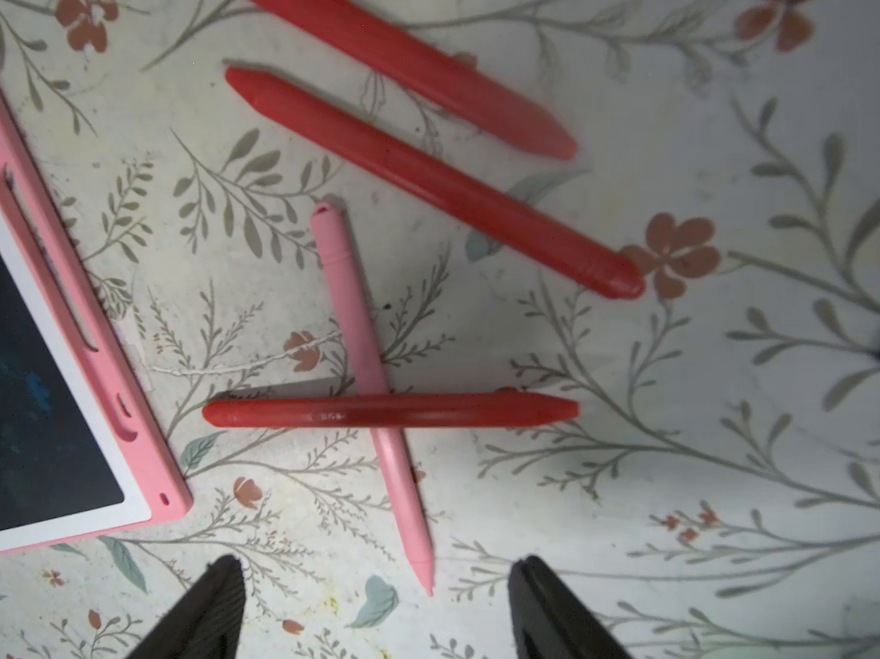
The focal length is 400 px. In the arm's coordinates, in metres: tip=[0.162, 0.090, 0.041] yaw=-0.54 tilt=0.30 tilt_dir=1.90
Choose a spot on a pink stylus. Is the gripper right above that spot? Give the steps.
Pink stylus: pixel (363, 349)
Going straight down, the gripper lands at: (410, 496)
Offset right in the picture ≈ -0.015 m
Offset up in the picture ≈ 0.043 m
Picture right, in the arm's axes = (cos(yaw), sin(yaw)) = (cos(-0.54), sin(-0.54)) = (0.858, -0.514)
Picture up, in the arm's axes = (-sin(yaw), cos(yaw)) = (0.514, 0.858)
Move = offset right × picture right + offset up × picture up = -0.015 × (0.858, -0.514) + 0.043 × (0.514, 0.858) = (0.009, 0.045) m
New position = tip + move = (0.162, 0.090) + (0.009, 0.045) = (0.171, 0.135) m
Distance to move = √(0.009² + 0.045²) = 0.046 m
Lined up (within 0.02 m)? 0.046 ≥ 0.02, so no
